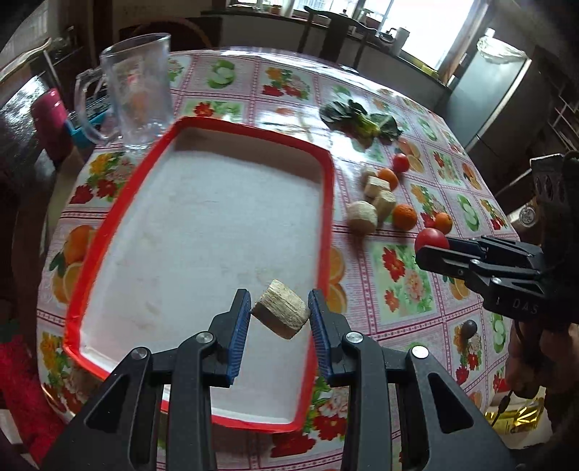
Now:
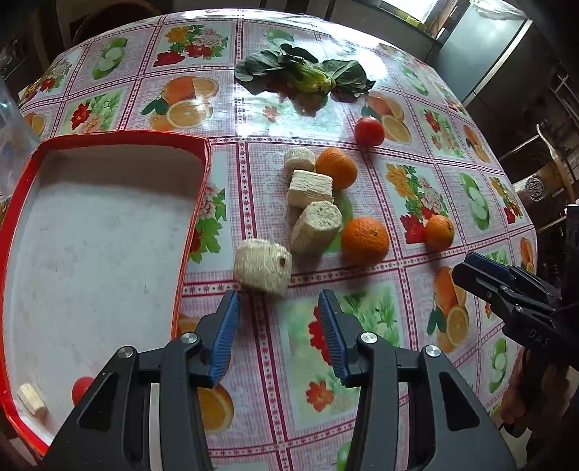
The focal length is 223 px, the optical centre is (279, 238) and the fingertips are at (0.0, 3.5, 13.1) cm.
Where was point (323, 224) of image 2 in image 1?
[389, 199]
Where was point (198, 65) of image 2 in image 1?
[294, 102]
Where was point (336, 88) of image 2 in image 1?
[380, 134]
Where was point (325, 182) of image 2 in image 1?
[385, 183]
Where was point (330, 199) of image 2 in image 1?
[390, 191]
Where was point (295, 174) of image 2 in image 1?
[370, 177]
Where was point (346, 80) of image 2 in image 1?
[386, 129]
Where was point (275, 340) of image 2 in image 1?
[367, 260]
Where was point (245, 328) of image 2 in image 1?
[351, 250]
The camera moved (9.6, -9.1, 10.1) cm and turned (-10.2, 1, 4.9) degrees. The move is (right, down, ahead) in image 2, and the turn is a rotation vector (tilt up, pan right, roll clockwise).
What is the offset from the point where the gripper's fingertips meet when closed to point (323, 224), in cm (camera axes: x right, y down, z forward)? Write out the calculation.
Match in image 1: (389, 199)
Lens distortion: too large to triangulate
Depth by eye: about 13.0 cm
Right of the camera = (x - centre x) * depth / focal length = (323 - 279) * 13.0 / 223 = 2.6 cm
Down from the camera = (y - centre y) * depth / focal length = (224 - 238) * 13.0 / 223 = -0.8 cm
From the fingertips = (right, down, depth) - fingertips = (2.6, -0.8, 13.0) - (0.0, 3.5, 13.1) = (2.6, -4.3, -0.1) cm
Between the fingers? no
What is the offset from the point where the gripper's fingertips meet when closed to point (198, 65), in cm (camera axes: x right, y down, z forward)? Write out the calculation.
Match in image 1: (294, 102)
Lens distortion: too large to triangulate
Depth by eye: about 19.6 cm
Right of the camera: about -9.7 cm
Down from the camera: about -20.8 cm
From the fingertips = (right, down, depth) - fingertips = (-9.7, -20.8, 19.6) - (0.0, 3.5, 13.1) = (-9.7, -24.3, 6.5) cm
Between the fingers? no
